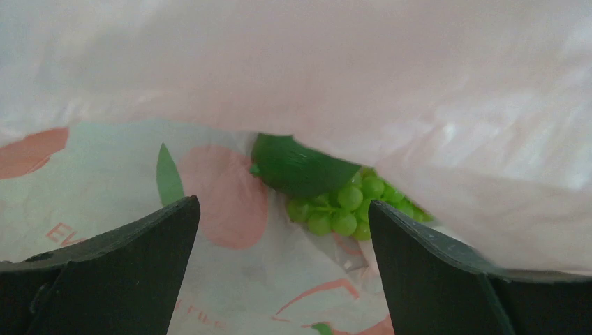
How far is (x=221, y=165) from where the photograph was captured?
21.7cm

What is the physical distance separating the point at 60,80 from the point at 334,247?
0.22m

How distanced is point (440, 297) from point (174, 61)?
212mm

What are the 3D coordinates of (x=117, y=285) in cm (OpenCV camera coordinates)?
(-4.5, 3.0, 7.6)

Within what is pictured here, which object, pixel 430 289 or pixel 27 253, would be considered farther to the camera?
pixel 27 253

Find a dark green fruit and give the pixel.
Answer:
(300, 167)

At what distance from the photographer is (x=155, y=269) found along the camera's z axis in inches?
3.78

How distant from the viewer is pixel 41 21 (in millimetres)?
184

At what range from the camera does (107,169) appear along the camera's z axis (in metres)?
0.19

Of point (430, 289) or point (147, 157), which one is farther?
point (147, 157)

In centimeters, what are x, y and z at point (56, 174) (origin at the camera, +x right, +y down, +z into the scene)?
(-14.1, 0.3, 17.6)

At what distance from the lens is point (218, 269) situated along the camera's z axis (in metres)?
0.20

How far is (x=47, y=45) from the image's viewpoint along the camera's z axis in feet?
0.61

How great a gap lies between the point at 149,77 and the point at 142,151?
5.3 centimetres

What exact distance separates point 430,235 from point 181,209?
9.2cm

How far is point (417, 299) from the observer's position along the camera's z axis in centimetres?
8.4

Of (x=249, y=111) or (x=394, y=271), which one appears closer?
(x=394, y=271)

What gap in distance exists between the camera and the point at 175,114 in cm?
21.5
